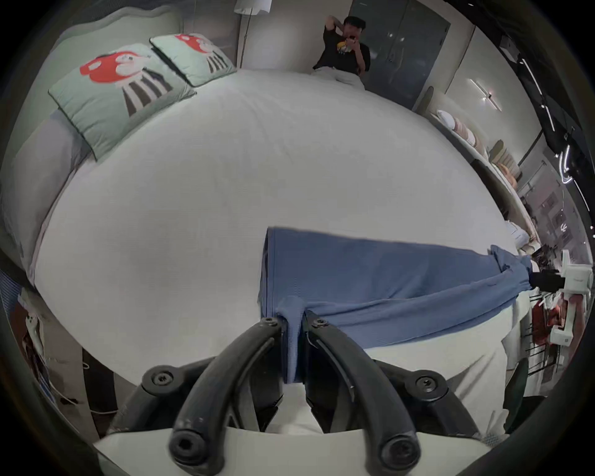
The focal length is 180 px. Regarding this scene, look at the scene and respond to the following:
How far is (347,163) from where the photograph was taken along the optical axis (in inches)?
11.39

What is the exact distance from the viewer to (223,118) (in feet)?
1.041

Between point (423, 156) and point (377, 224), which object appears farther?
point (423, 156)

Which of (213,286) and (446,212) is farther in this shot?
(446,212)

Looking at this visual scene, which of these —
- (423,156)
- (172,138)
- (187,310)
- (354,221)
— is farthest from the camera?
(423,156)

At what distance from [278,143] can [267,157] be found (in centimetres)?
5.0

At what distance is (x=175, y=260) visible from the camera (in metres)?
0.153

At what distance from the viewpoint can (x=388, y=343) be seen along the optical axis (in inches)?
5.60

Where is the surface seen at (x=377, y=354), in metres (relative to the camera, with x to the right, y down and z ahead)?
(0.079, 0.115, 0.138)

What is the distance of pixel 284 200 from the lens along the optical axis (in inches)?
8.54

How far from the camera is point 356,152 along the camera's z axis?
1.049 feet

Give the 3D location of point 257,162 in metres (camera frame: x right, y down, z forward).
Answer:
(-0.061, -0.114, 0.248)

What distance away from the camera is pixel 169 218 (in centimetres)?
17.6

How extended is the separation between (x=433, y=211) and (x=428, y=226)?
6.1cm

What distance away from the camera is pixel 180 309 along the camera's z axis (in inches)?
5.15

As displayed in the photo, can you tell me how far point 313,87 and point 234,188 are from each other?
732 millimetres

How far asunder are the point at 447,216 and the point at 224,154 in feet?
1.451

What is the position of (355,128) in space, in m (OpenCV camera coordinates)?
(0.152, -0.291, 0.394)

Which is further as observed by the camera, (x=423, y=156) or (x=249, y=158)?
(x=423, y=156)

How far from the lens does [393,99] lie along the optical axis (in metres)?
1.990

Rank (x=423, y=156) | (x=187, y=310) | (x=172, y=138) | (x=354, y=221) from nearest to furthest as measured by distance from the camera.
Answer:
(x=187, y=310) < (x=354, y=221) < (x=172, y=138) < (x=423, y=156)

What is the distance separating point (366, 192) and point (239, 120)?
0.307 m

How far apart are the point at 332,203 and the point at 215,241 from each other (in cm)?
15.3
